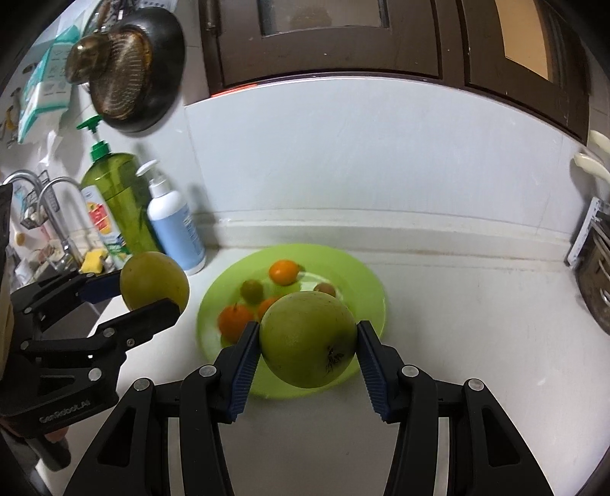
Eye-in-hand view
Comparing closeness to the camera, which of these claims is accurate: the green apple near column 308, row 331 is nearer or the green detergent bottle near column 117, row 197 is nearer?
Answer: the green apple is nearer
Coming at the green detergent bottle near column 117, row 197 from the same side as the green apple: is that the left or right in the camera image?
Answer: right
After mirroring the image top-to-bottom, is the green detergent bottle near column 117, row 197 on the left or right side?
Answer: left
If a radar at the camera scanned the scene, which of the green detergent bottle near column 117, row 197 or the green apple would give the longer echo delay?
Answer: the green detergent bottle
If you crop this photo from the bottom edge upward, is the green apple the last of the two to be cut away, compared with the green detergent bottle near column 117, row 197?
Answer: no
